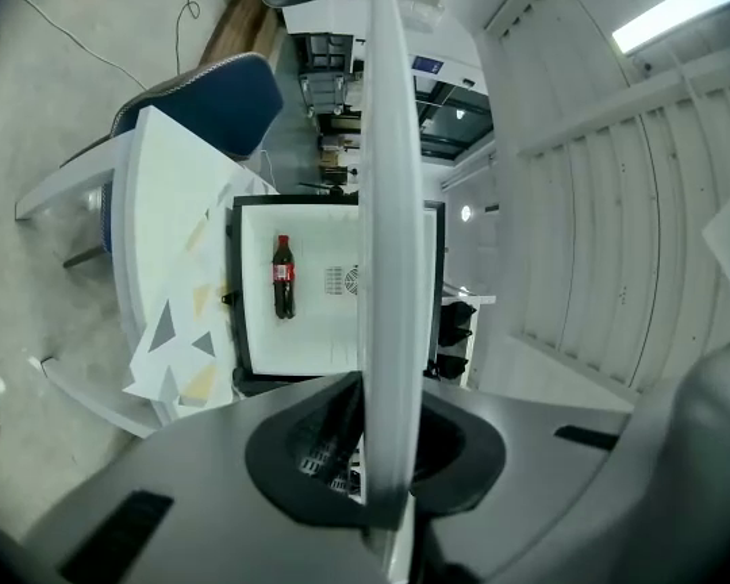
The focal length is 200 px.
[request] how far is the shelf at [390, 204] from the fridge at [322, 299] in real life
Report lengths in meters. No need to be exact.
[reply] about 0.58 m
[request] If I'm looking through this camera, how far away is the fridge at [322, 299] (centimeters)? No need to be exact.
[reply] about 62 cm
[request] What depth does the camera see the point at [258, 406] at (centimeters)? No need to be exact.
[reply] about 7 cm
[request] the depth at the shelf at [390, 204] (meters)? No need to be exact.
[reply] about 0.06 m
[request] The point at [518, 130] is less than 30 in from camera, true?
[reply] no
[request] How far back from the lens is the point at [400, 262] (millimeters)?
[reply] about 61 mm
